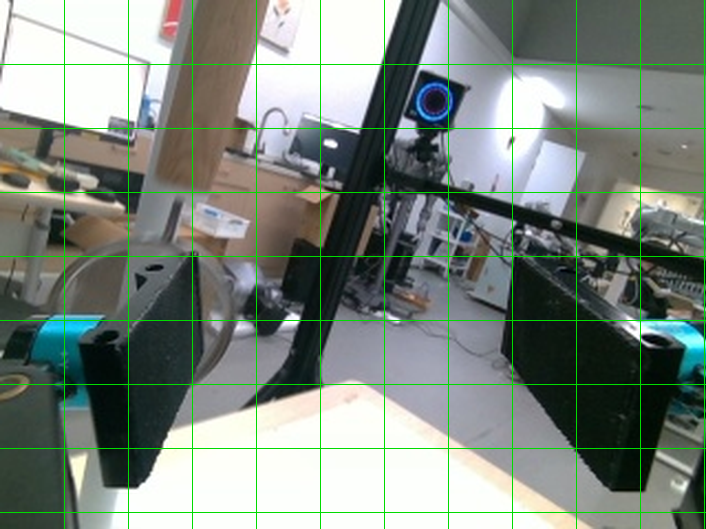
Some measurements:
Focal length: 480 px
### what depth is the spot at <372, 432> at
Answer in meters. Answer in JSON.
{"value_m": 0.66}

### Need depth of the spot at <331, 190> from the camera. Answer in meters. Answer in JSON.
{"value_m": 3.71}

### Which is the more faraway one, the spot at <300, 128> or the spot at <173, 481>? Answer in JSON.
{"value": "spot at <300, 128>"}

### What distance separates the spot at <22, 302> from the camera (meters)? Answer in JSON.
{"value_m": 1.10}

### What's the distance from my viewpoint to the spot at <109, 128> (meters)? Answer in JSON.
{"value_m": 1.70}

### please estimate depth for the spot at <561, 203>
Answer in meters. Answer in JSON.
{"value_m": 5.90}

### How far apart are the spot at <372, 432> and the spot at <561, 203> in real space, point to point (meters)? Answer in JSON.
{"value_m": 5.84}

